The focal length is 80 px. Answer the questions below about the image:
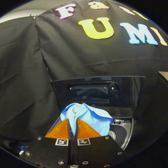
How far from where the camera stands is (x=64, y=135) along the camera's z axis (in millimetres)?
74

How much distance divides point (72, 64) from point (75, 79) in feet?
1.665

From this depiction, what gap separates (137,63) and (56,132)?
0.829 meters

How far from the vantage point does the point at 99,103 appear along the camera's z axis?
28.5 cm

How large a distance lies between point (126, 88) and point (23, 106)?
760mm

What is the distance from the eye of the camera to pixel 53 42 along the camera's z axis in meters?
0.612

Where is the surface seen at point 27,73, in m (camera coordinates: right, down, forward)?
(-0.496, -0.112, 0.543)

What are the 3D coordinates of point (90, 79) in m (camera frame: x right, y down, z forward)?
(0.023, -0.018, 0.250)

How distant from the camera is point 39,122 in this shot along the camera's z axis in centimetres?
60.9

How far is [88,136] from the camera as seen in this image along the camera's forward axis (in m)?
0.074

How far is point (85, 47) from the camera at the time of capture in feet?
2.133

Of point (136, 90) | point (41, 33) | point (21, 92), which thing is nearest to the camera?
point (136, 90)

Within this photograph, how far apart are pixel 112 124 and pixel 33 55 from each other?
2.806ft

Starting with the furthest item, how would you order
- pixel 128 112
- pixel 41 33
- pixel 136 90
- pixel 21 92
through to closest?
1. pixel 41 33
2. pixel 21 92
3. pixel 128 112
4. pixel 136 90

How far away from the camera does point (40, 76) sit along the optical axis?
25.10 inches

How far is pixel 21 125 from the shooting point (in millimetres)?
442

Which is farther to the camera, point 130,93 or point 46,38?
point 46,38

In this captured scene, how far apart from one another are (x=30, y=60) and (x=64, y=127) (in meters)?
0.731

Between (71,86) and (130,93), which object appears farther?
(71,86)

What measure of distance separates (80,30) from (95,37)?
16.6 centimetres

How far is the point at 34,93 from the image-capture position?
0.594m

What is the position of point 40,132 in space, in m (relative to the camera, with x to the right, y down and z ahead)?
(-0.470, 0.628, 0.598)

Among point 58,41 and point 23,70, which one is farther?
point 58,41
